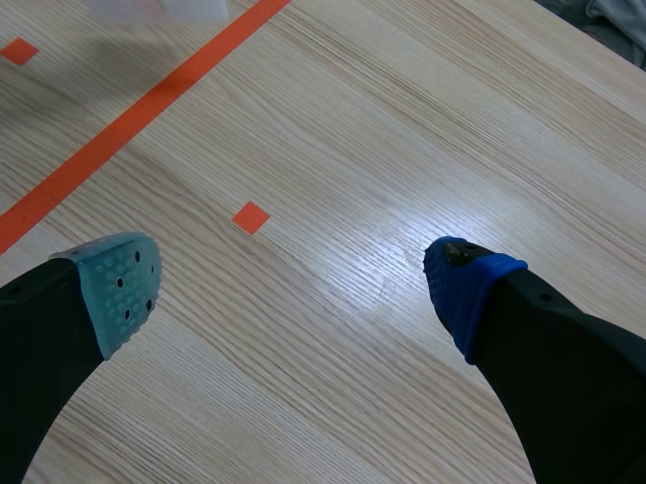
**From where this photo was taken, how far away is pixel (88, 233)?
Options: 4.8 inches | 10.3 inches | 22.3 inches**
10.3 inches

**how far away is pixel (389, 399) from the camera in this shot
Options: 6.4 inches | 16.9 inches | 10.3 inches | 3.9 inches**
10.3 inches

**How distant is pixel (134, 161) from pixel (40, 119)?
Options: 2.9 inches | 1.7 inches**
2.9 inches

**how far apart pixel (389, 399) and pixel (88, 233)
Options: 9.1 inches | 16.5 inches**
9.1 inches

**Please compute the straight-line distance between pixel (287, 206) and pixel (275, 276).
Options: 3.2 inches | 2.2 inches | 4.8 inches**
2.2 inches

**Depth estimate for pixel (287, 206), please.
Options: 25.1 inches | 11.7 inches**
11.7 inches

